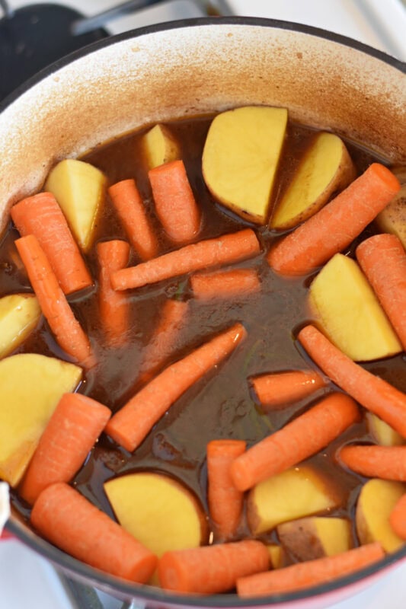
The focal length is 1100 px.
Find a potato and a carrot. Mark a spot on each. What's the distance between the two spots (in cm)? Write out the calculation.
Potato: at (244, 159), depth ~ 59.9 cm
Carrot: at (189, 259), depth ~ 58.7 cm
Gap across the image ~ 6.2 cm
Depth gap = 59.9 - 58.7 = 1.2 cm
Total distance = sqrt(gap across the image**2 + depth gap**2) = sqrt(6.2**2 + 1.2**2) = 6.3 cm
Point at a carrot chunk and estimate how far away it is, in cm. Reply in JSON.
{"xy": [334, 224], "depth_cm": 58.0}
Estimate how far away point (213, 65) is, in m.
0.605
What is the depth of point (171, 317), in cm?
57.8
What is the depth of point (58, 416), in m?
0.536
